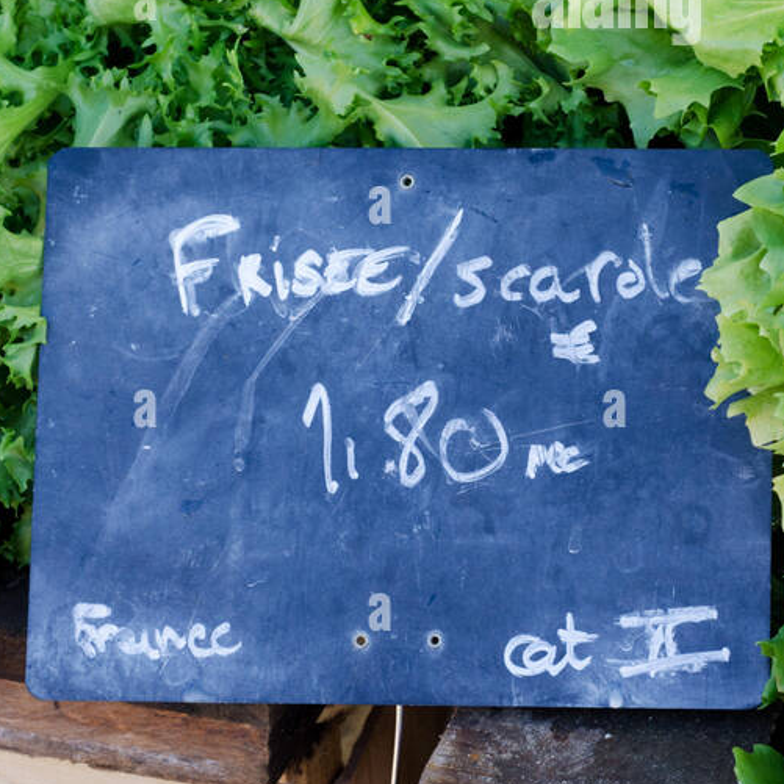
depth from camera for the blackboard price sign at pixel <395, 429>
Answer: 78.3 centimetres.
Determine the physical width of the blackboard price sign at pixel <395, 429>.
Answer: 19.8 centimetres.
